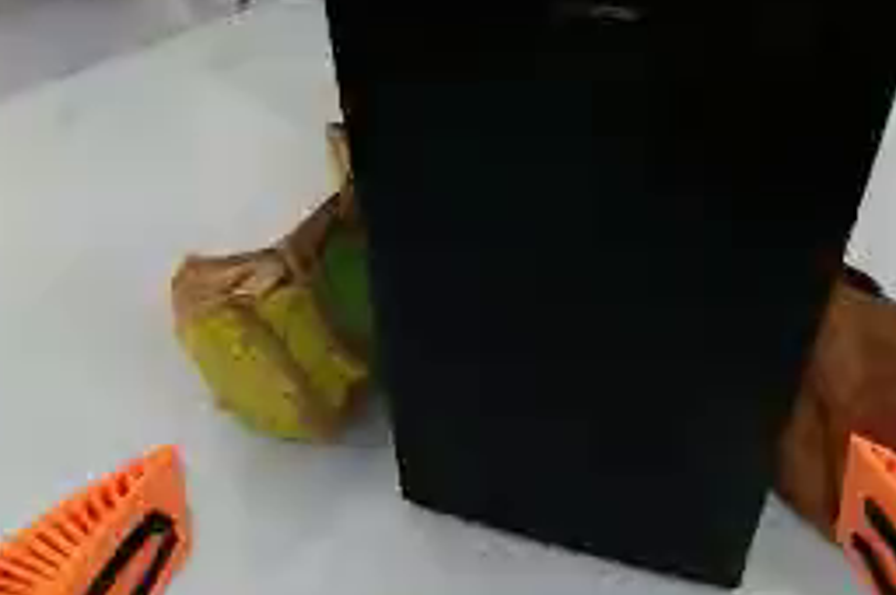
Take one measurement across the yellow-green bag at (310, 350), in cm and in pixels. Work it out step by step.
Physical size ~ 29.4 cm
Edge pixels: (257, 249), (347, 419)
Size in the image = sqrt((347 - 257)**2 + (419 - 249)**2) = 192 px
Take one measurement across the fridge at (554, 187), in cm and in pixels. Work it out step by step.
Physical size ~ 45.1 cm
Edge pixels: (356, 178), (860, 201)
Size in the image = sqrt((860 - 356)**2 + (201 - 178)**2) = 505 px
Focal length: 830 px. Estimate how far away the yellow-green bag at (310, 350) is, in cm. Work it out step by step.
Depth = focal length * physical size / size in the image = 830 * 29.4 / 192 = 127.1 cm
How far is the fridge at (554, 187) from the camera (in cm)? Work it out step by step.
Depth = focal length * physical size / size in the image = 830 * 45.1 / 505 = 74.1 cm
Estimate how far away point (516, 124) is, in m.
0.712
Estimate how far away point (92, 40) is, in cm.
230.4
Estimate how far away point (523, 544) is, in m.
1.109
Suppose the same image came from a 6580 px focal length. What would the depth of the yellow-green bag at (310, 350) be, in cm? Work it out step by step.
Depth = focal length * physical size / size in the image = 6580 * 29.4 / 192 = 1007.6 cm
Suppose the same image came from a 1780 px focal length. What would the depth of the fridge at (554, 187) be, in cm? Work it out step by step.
Depth = focal length * physical size / size in the image = 1780 * 45.1 / 505 = 159.0 cm
